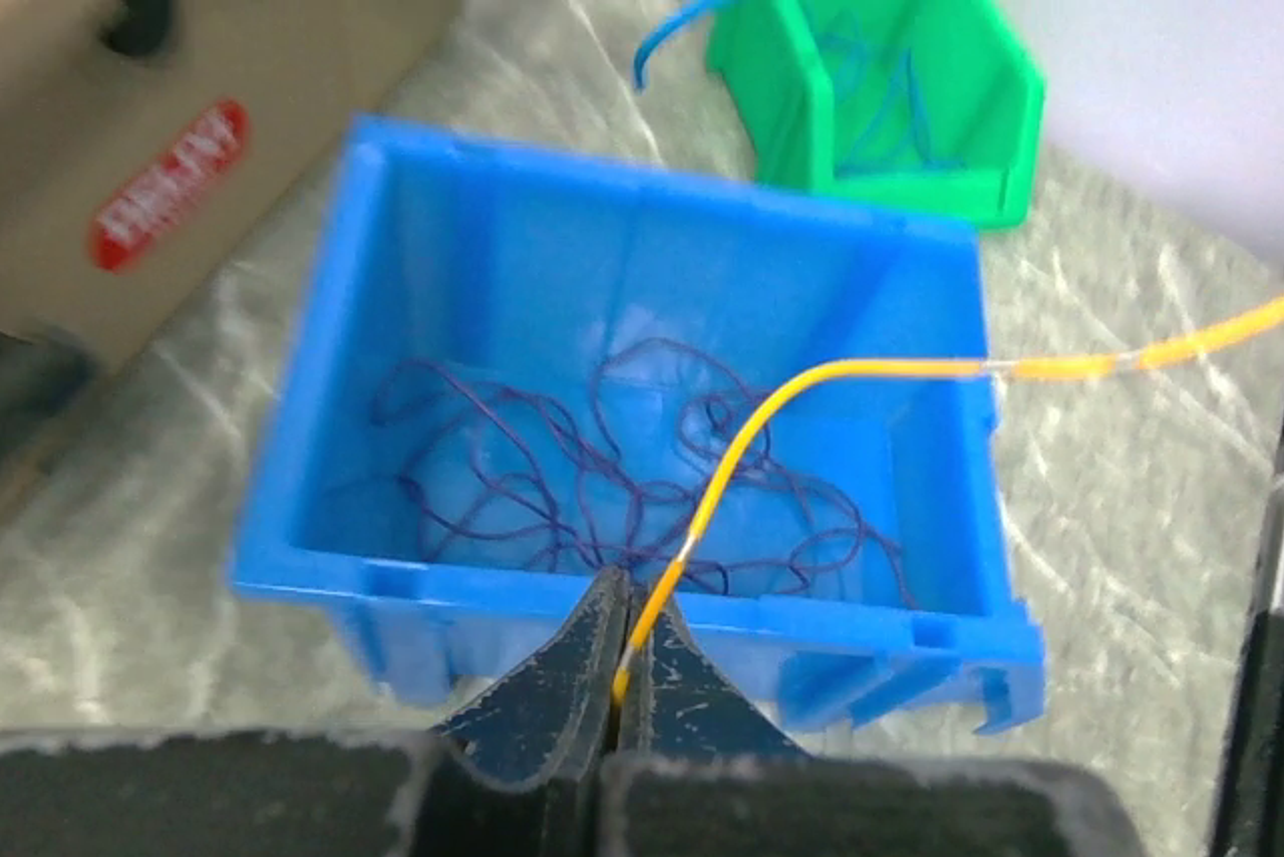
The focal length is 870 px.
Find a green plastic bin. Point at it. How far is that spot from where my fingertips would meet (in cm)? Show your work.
Where the fingertips would meet: at (636, 589), depth ≈ 14.9 cm
Green plastic bin: at (889, 89), depth ≈ 49.2 cm
Ahead = object depth - fingertip depth = 49.2 - 14.9 = 34.3 cm
Right of the fingertips ≈ 13.1 cm
Down from the fingertips ≈ -24.5 cm
Total distance = sqrt(ahead^2 + right^2 + down^2) = sqrt(34.3^2 + 13.1^2 + (-24.5)^2) = 44.1 cm
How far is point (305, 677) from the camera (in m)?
0.293
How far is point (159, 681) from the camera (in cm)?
28.4
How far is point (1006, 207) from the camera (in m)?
0.418
